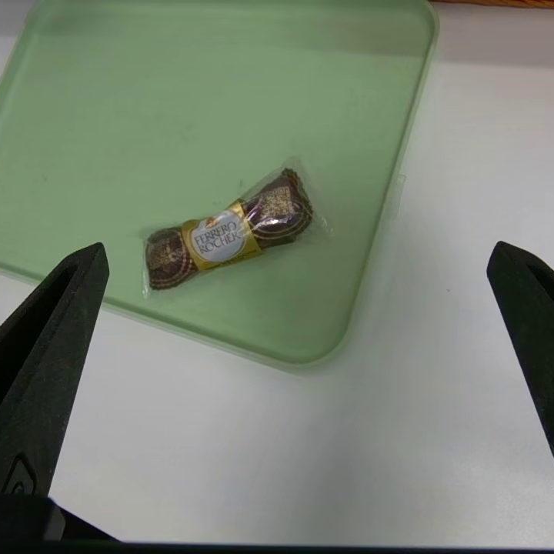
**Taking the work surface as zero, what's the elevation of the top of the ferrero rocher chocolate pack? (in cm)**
4.3 centimeters.

